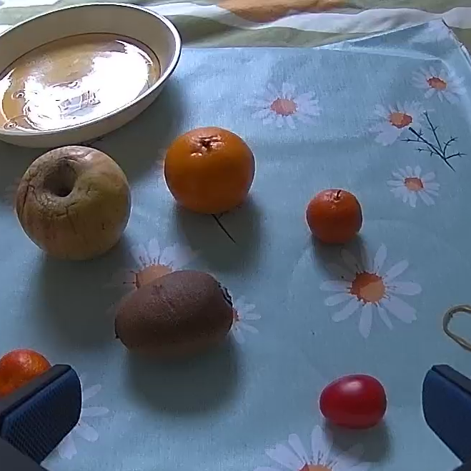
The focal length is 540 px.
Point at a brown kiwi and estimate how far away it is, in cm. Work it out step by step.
Pixel: (179, 315)
Endpoints: (115, 334), (229, 297)
Size in pixels = sqrt((229 - 115)^2 + (334 - 297)^2) = 120 px
True size ≈ 6.6 cm
Depth = focal length * true size / size in pixels = 540 * 6.6 / 120 = 29.7 cm
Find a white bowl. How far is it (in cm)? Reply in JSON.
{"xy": [132, 21], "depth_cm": 47.1}
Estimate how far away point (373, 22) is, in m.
0.823
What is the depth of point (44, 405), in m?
0.108
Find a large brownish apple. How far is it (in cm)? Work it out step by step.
Pixel: (72, 196)
Endpoints: (72, 146), (72, 259)
Size in pixels = 259 - 146 = 113 px
True size ≈ 6.9 cm
Depth = focal length * true size / size in pixels = 540 * 6.9 / 113 = 33.0 cm
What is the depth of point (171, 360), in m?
0.300
